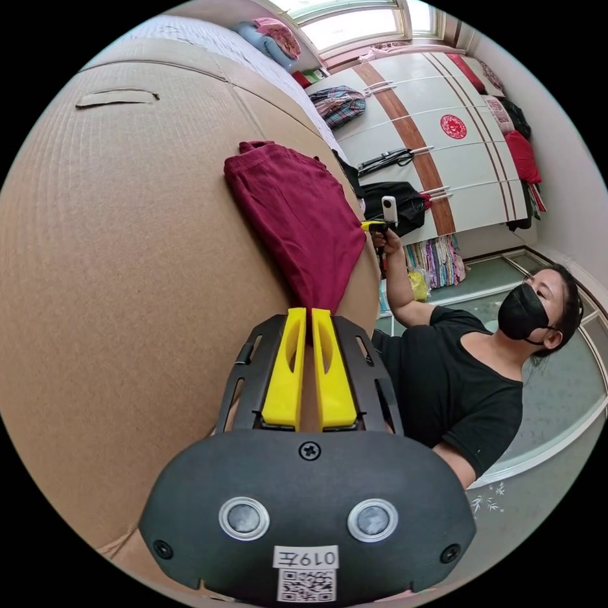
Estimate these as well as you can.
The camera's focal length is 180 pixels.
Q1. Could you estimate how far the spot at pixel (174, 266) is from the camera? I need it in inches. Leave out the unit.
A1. 5.7

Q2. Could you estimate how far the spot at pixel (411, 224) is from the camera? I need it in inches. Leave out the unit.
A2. 89.3

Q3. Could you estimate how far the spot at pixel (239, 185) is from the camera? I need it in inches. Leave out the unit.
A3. 8.5

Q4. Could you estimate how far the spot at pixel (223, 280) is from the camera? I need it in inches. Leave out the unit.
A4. 7.5

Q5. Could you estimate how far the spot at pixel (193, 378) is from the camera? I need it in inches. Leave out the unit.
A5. 5.5

